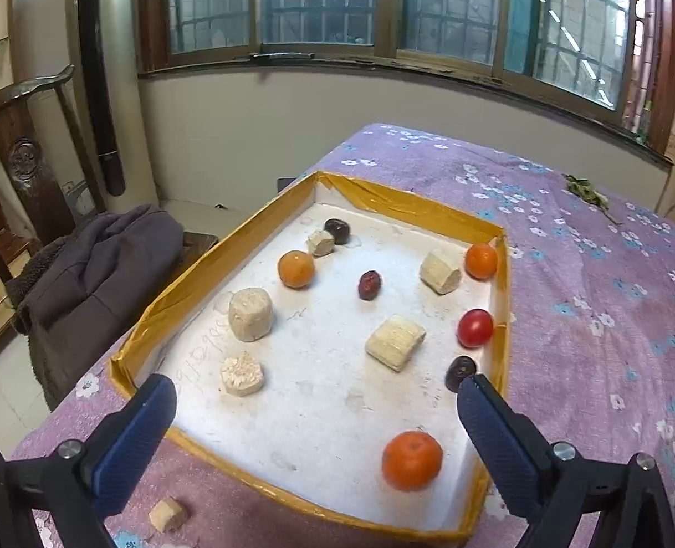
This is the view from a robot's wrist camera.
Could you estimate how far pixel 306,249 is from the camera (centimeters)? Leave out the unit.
33.3
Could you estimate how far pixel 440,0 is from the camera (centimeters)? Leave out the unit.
105.9
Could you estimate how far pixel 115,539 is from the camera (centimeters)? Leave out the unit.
11.7
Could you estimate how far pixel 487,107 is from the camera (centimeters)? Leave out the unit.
112.5
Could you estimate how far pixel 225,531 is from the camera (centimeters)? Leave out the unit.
14.0
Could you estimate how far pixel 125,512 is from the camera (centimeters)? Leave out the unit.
13.3
